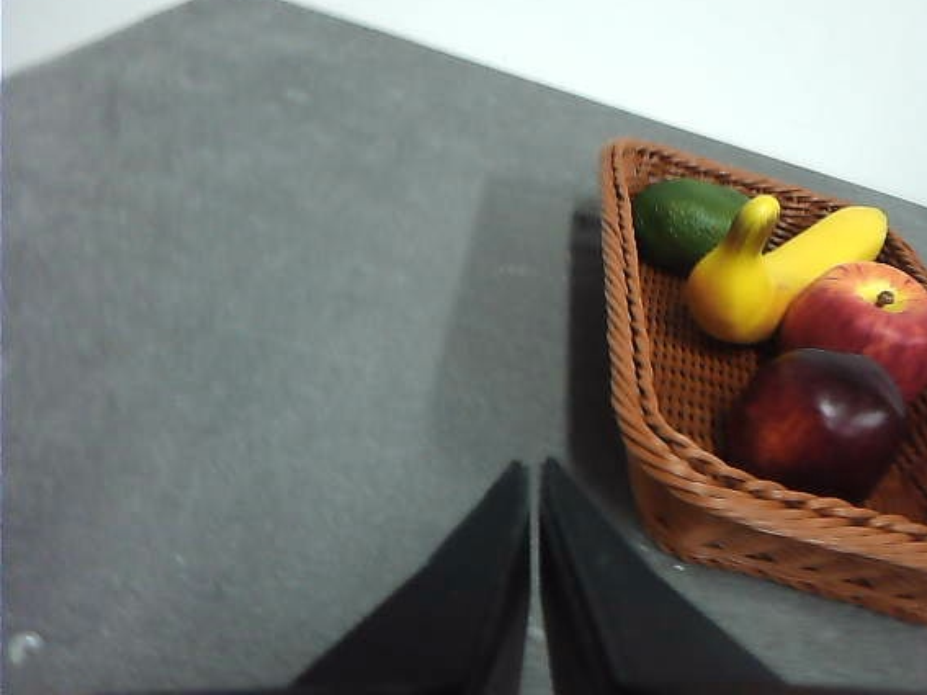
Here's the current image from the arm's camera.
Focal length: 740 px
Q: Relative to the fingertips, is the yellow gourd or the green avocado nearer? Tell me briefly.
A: The yellow gourd is nearest.
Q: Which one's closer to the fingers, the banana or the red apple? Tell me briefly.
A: The red apple is nearest.
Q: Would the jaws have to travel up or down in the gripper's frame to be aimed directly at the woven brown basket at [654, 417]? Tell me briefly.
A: The gripper should go down.
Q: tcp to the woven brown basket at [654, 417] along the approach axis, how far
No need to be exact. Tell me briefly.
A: Around 10 cm forward.
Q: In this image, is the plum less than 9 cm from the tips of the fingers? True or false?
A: False.
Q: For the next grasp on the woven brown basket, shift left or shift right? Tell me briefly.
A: It's right for the woven brown basket.
